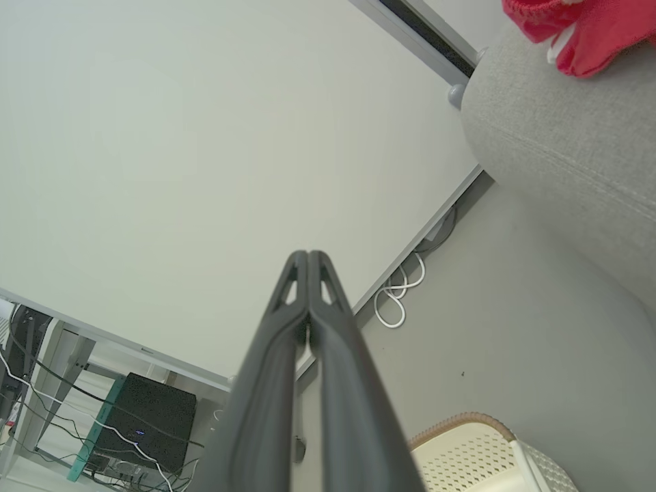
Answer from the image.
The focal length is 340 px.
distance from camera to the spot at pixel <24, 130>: 613 mm
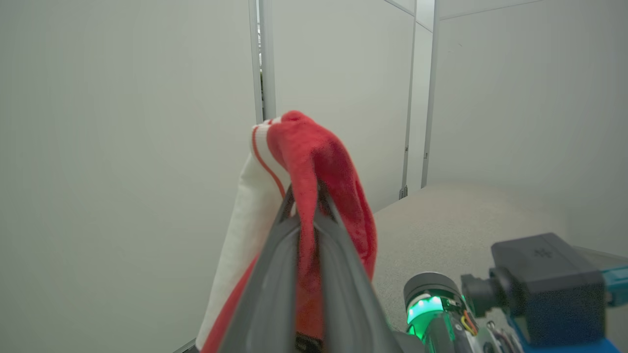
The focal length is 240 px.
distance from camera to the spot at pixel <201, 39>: 595 mm
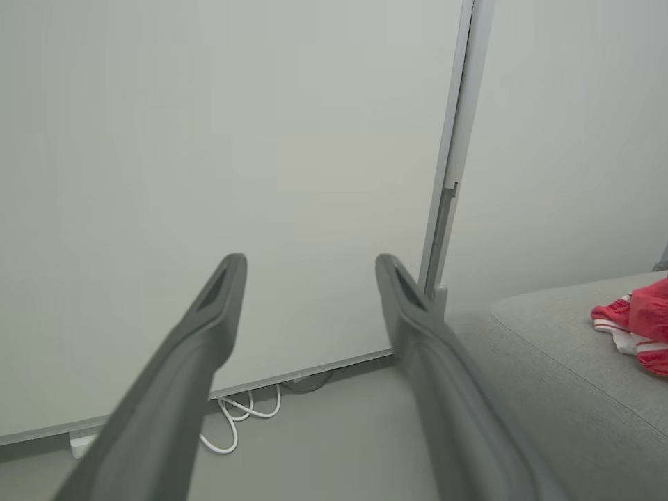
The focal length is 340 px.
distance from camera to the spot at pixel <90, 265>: 533 mm
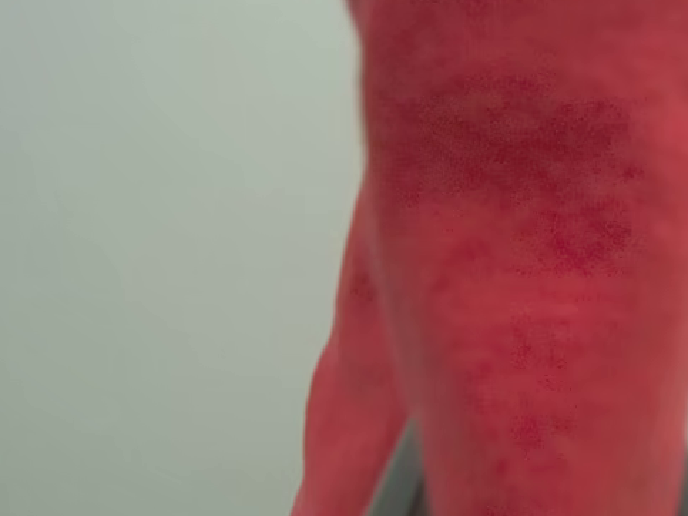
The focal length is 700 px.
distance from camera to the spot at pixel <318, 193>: 640 mm
